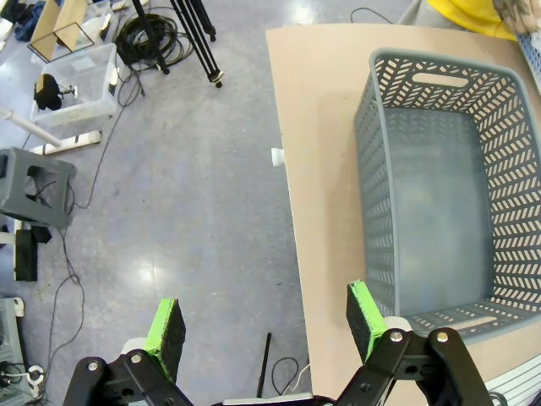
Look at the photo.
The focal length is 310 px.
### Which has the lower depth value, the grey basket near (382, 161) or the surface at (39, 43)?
grey basket near (382, 161)

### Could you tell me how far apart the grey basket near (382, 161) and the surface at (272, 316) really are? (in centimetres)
105

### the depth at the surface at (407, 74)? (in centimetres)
31

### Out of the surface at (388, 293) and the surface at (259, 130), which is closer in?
surface at (388, 293)

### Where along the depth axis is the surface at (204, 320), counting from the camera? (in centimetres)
120

